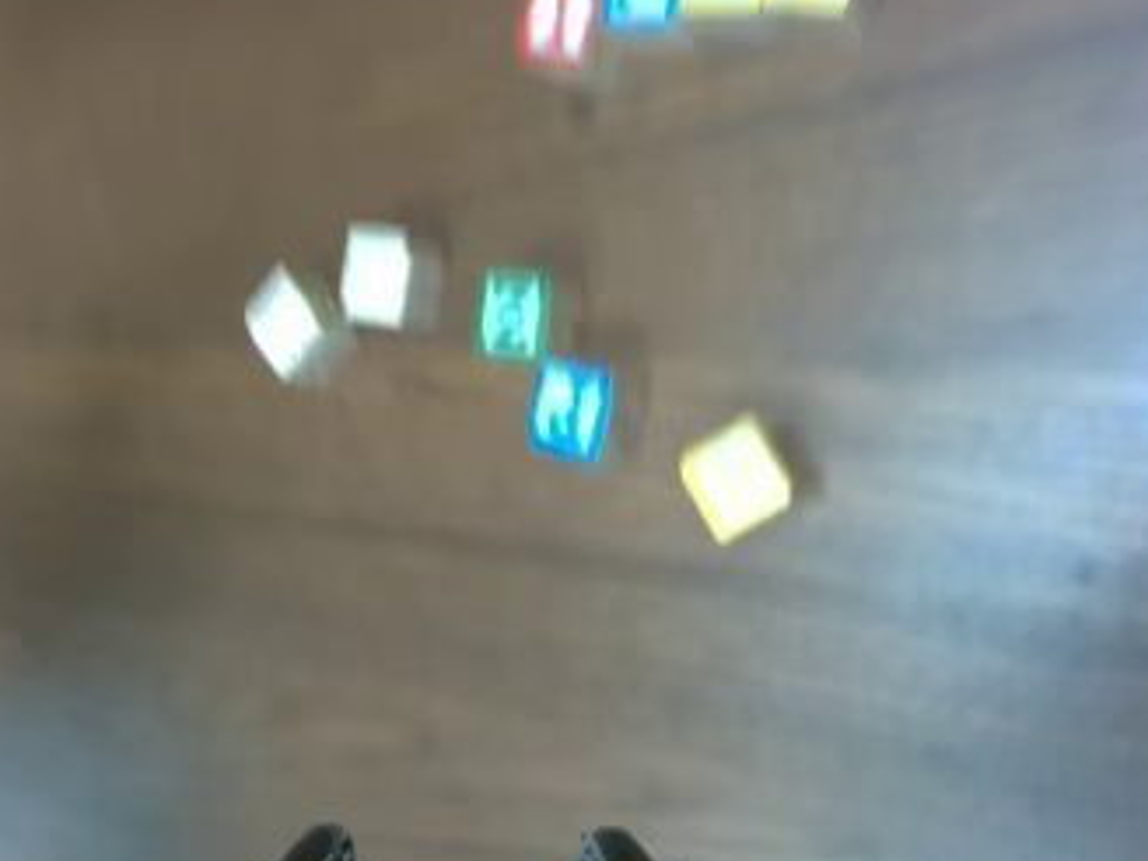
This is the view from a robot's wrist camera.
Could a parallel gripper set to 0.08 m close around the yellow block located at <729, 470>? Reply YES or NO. YES
